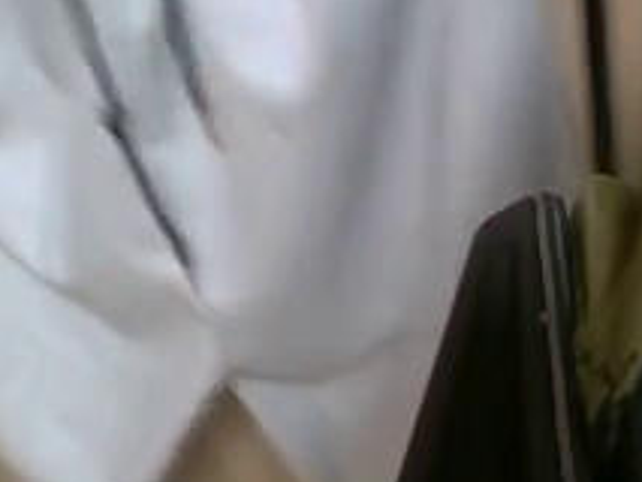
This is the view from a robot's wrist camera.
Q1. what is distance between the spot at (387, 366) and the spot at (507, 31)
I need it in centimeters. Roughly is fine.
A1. It's about 26 cm.

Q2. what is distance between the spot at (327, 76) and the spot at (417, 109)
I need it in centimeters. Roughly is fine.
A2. It's about 5 cm.

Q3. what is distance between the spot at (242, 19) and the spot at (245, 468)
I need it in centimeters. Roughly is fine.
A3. It's about 74 cm.

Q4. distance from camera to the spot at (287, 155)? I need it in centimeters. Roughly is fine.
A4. 45 cm or so.

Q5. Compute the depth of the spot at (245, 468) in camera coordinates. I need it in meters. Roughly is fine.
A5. That's 1.08 m.

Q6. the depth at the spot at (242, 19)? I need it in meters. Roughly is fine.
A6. Somewhere near 0.42 m.

